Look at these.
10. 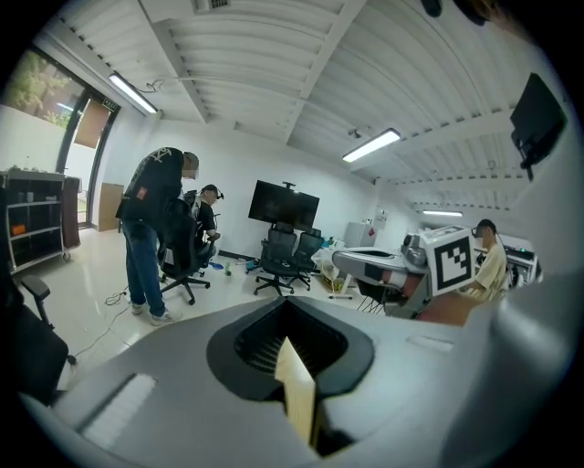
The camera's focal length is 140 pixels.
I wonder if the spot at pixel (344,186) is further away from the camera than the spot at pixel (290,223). Yes
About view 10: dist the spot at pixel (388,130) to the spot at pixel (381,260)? About 1.94 m
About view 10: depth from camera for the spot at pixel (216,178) About 2.54 m
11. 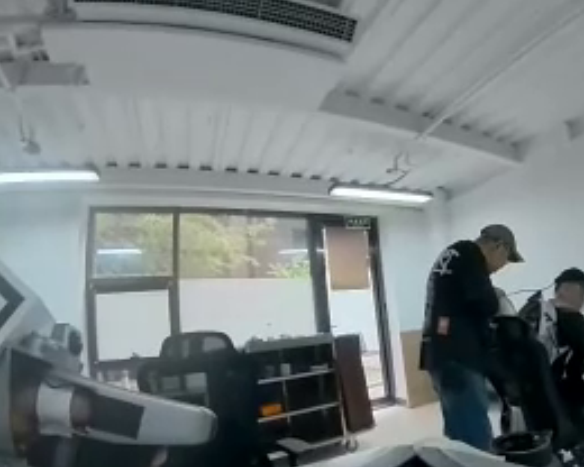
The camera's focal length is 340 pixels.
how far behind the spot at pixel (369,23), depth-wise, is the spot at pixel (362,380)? About 0.82 m
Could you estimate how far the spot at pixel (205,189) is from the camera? About 3.94 m
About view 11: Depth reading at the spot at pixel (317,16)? About 1.68 m
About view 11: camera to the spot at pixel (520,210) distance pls About 3.16 m
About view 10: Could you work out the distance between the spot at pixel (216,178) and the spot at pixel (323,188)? About 2.39 m
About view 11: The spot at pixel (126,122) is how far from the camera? About 3.04 m
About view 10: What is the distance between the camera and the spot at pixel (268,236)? About 2.39 m
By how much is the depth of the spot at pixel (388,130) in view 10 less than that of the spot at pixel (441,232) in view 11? 3.16 m
